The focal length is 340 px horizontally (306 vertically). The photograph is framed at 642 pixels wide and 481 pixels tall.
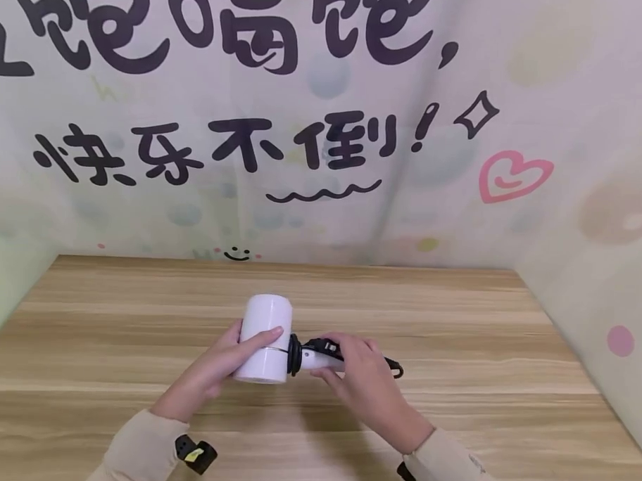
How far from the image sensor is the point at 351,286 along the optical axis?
69.7 cm

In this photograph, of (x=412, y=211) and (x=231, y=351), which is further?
(x=412, y=211)

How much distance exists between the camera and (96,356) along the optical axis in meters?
0.529

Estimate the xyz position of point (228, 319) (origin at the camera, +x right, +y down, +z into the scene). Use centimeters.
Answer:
(-17.5, 16.4, 62.1)

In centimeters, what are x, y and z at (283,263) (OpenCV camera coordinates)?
(-8.2, 5.5, 72.2)

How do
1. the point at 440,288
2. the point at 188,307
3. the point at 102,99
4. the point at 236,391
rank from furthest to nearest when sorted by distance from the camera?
the point at 440,288 → the point at 188,307 → the point at 236,391 → the point at 102,99

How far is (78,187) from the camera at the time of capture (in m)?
0.541

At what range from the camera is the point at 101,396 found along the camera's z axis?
0.476 meters

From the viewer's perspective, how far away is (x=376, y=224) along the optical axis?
0.665 metres

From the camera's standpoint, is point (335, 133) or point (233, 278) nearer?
point (335, 133)

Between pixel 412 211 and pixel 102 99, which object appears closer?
pixel 102 99

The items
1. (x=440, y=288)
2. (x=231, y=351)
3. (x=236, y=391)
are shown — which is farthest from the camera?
(x=440, y=288)

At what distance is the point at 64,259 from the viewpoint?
0.669 metres

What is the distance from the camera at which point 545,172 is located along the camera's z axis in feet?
2.022

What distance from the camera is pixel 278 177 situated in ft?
1.837

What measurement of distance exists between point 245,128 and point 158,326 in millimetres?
407

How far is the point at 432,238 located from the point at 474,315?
0.624 feet

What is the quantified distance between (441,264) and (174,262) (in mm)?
604

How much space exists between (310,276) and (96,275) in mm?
429

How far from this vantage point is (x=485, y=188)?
0.645 meters

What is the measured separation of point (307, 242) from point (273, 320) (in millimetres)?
269

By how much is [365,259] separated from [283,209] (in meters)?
0.243

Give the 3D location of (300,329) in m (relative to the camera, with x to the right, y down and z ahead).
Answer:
(-0.036, 0.174, 0.591)
